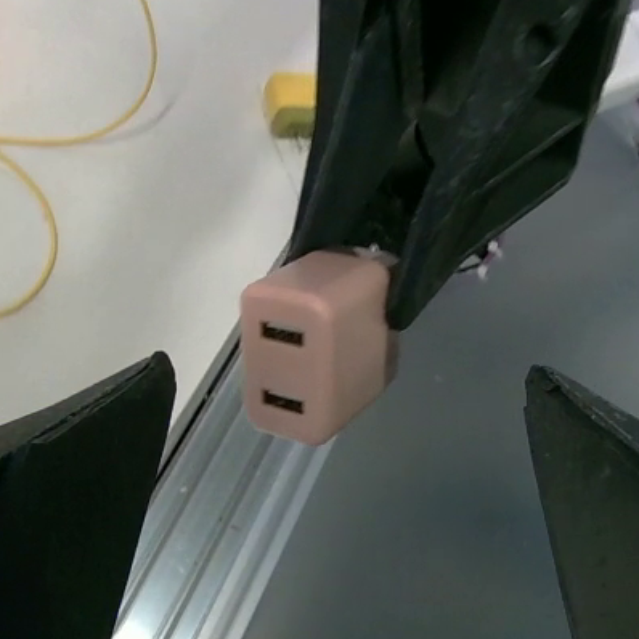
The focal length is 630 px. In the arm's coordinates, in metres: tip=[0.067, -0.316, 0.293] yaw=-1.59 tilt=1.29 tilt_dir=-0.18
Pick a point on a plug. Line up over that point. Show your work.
Plug: at (317, 337)
Going straight down, the gripper lands at: (344, 377)
Error right in the image ≈ -0.010 m
Error up in the image ≈ 0.007 m
Image right, in the arm's axes = (cos(yaw), sin(yaw)) = (cos(-1.59), sin(-1.59)) = (-0.019, -1.000)
Image up, in the arm's axes = (-sin(yaw), cos(yaw)) = (1.000, -0.019)
Move = error right · image right + error up · image up = -0.010 · (-0.019, -1.000) + 0.007 · (1.000, -0.019) = (0.007, 0.010) m
Goal = tip + move = (0.067, -0.316) + (0.007, 0.010) = (0.074, -0.306) m
Distance to move = √(0.007² + 0.010²) = 0.012 m
Lined up already (within 0.02 m)? 0.012 < 0.02, so yes
